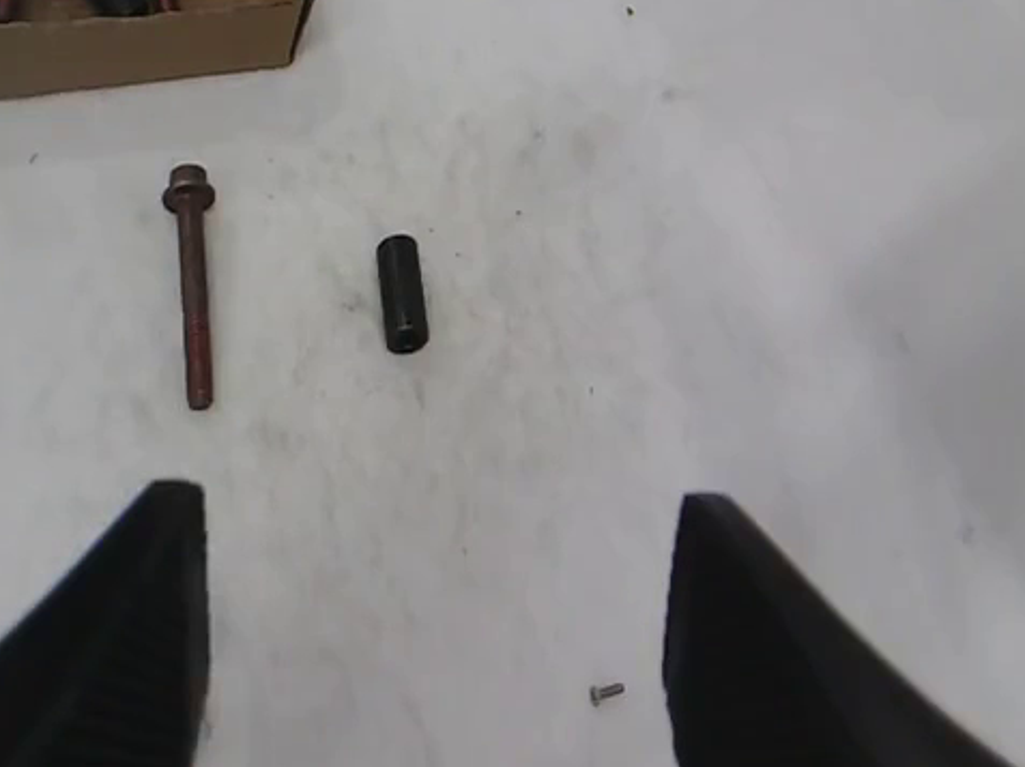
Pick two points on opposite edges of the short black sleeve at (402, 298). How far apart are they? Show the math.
Physical span ~ 3.9 cm
Opposite edges: (395, 235), (408, 352)
Apparent span = sqrt((408 - 395)**2 + (352 - 235)**2) = 118 px
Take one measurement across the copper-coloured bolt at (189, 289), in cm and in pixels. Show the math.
Physical span ~ 7.8 cm
Opposite edges: (189, 164), (189, 407)
Apparent span = 407 - 164 = 243 px
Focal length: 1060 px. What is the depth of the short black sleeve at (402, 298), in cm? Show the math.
Depth = focal length * physical span / apparent span = 1060 * 3.9 / 118 = 35.0 cm
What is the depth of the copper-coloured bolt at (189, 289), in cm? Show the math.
Depth = focal length * physical span / apparent span = 1060 * 7.8 / 243 = 34.0 cm
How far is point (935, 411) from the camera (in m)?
0.41
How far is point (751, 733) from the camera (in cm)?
9.4
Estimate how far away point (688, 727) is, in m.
0.11
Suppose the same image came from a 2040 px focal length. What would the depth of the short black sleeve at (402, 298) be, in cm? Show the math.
Depth = focal length * physical span / apparent span = 2040 * 3.9 / 118 = 67.4 cm
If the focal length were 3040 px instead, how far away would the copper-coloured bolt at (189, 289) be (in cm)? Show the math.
Depth = focal length * physical span / apparent span = 3040 * 7.8 / 243 = 97.6 cm
